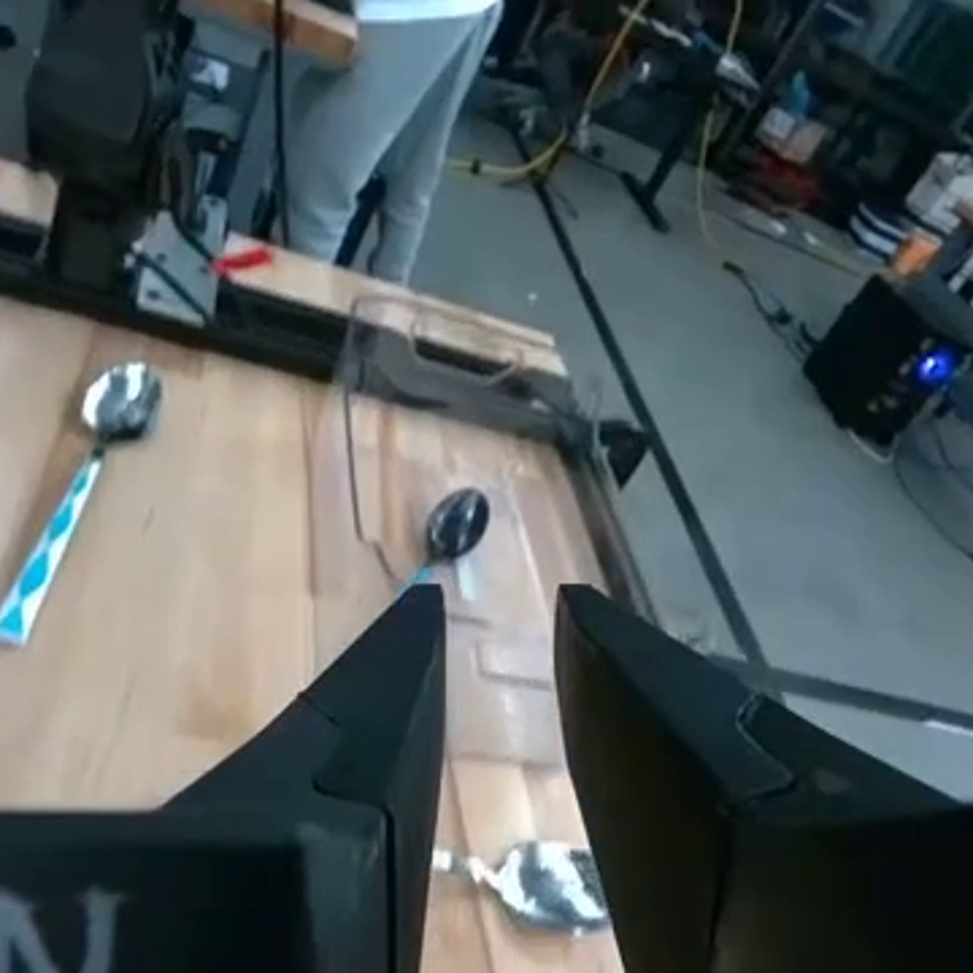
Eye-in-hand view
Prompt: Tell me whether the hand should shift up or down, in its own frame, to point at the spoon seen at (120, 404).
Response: down

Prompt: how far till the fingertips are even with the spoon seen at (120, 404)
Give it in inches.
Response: 15.0

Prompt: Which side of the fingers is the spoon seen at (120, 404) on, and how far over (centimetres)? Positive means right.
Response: -18.9

